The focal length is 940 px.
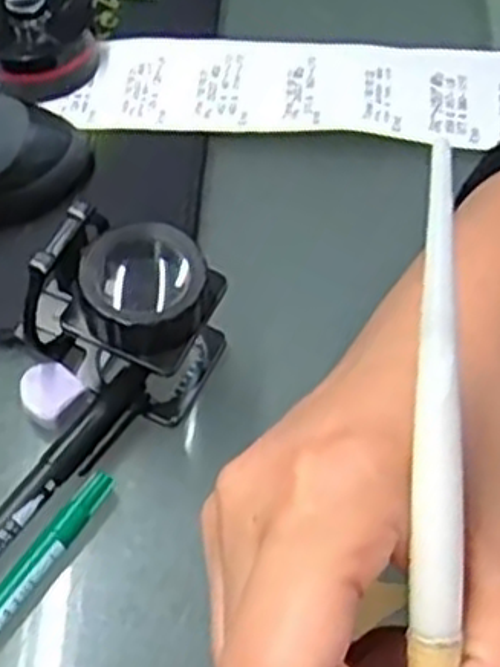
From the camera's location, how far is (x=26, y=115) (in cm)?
36.5

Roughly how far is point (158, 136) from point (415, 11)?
0.660ft

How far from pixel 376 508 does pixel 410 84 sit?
0.264 meters

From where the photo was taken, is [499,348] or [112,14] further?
[112,14]

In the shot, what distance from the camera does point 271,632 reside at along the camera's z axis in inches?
6.67

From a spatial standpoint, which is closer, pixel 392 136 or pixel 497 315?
pixel 497 315

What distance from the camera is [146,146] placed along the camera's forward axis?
0.392 metres

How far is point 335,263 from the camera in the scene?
14.20 inches

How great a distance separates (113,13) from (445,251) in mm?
306

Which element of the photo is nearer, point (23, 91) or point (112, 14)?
point (23, 91)

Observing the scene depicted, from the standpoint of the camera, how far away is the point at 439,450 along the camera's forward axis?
18.6cm

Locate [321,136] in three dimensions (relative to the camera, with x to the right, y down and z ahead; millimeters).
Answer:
(28, -77, 390)

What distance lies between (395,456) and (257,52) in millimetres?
273

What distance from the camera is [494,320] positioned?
0.233 meters

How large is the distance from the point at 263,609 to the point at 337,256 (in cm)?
20.8

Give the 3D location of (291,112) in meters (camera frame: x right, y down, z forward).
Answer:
(0.016, -0.089, 0.397)

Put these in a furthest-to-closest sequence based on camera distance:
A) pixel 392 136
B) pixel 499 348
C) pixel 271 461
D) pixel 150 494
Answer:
1. pixel 392 136
2. pixel 150 494
3. pixel 499 348
4. pixel 271 461

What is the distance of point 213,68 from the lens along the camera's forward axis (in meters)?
0.414

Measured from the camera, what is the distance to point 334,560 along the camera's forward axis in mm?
174

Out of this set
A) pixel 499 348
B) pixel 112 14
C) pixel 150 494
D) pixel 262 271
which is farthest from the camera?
pixel 112 14

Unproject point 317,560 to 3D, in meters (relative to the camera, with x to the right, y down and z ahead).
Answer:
(0.013, 0.042, 0.174)

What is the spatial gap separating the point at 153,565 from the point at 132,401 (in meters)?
0.058

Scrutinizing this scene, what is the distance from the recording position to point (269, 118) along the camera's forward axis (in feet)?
1.300
